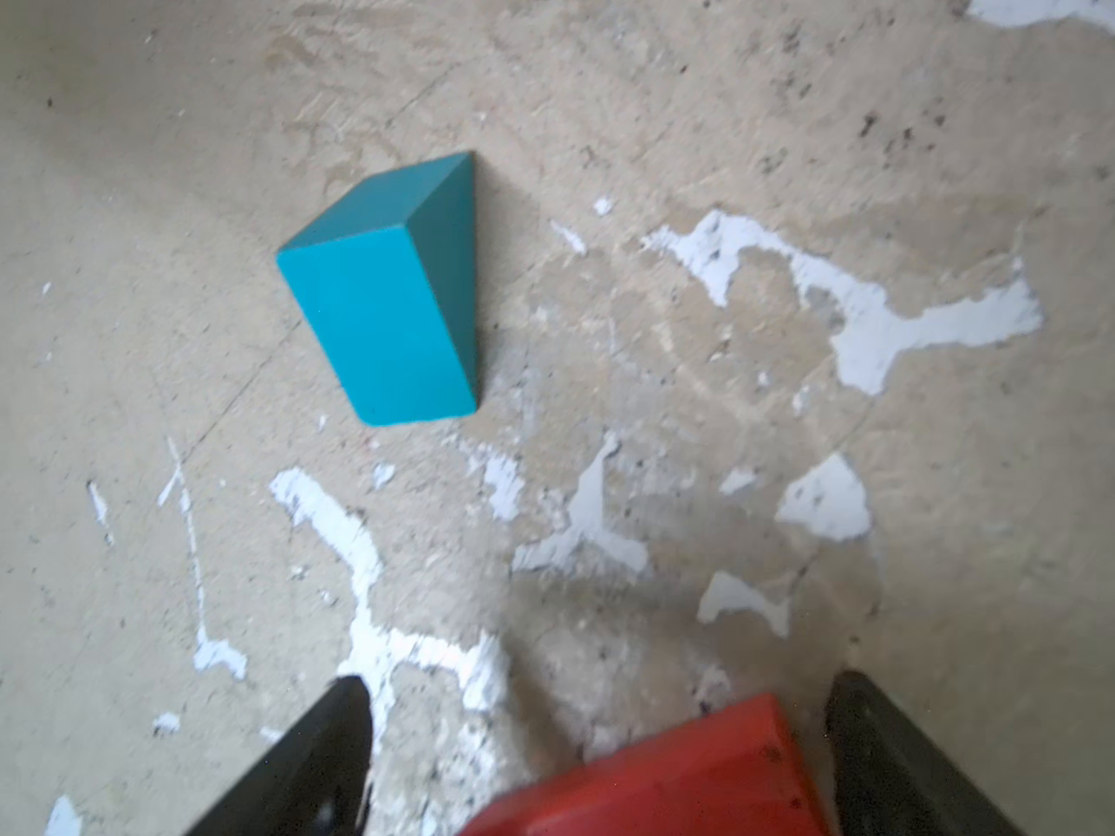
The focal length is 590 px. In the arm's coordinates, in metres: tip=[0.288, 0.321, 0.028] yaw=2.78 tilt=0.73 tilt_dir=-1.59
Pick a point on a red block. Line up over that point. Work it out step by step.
Red block: at (693, 819)
Going straight down, the gripper lands at: (615, 683)
Gap right in the picture ≈ 0.016 m
Gap up in the picture ≈ -0.013 m
Picture right, in the arm's axes = (cos(yaw), sin(yaw)) = (cos(2.78), sin(2.78)) = (-0.935, 0.354)
Picture up, in the arm's axes = (-sin(yaw), cos(yaw)) = (-0.354, -0.935)
Move = gap right × picture right + gap up × picture up = 0.016 × (-0.935, 0.354) + (-0.013) × (-0.354, -0.935) = (-0.010, 0.018) m
Goal = tip + move = (0.288, 0.321) + (-0.010, 0.018) = (0.278, 0.339) m
Distance to move = √((-0.010)² + 0.018²) = 0.021 m
Already lined up (within 0.02 m)? 0.021 ≥ 0.02, so no
